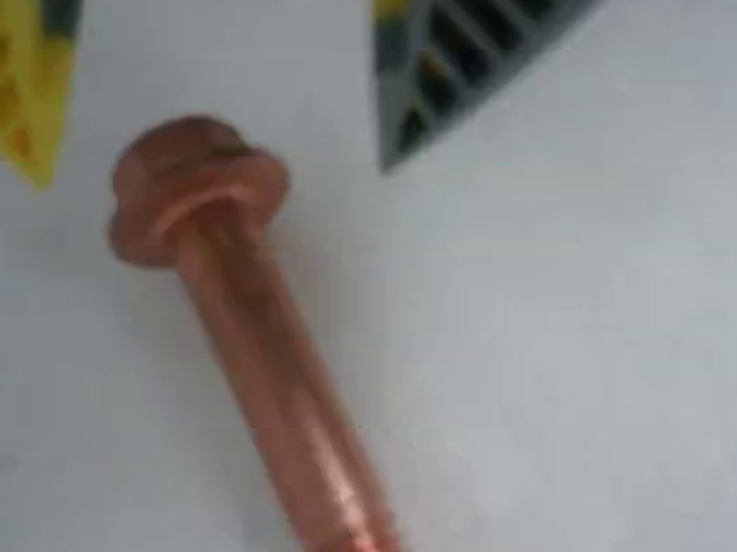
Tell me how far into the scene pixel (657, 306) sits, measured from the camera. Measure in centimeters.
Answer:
It's about 17.7cm away.
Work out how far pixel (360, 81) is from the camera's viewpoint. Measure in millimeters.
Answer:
Maybe 148mm.
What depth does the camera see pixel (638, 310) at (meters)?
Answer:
Depth: 0.177m.
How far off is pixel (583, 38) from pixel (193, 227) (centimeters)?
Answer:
10.6cm
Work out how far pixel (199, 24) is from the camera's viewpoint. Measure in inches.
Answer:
It's about 5.4in away.
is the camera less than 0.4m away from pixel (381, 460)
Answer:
yes
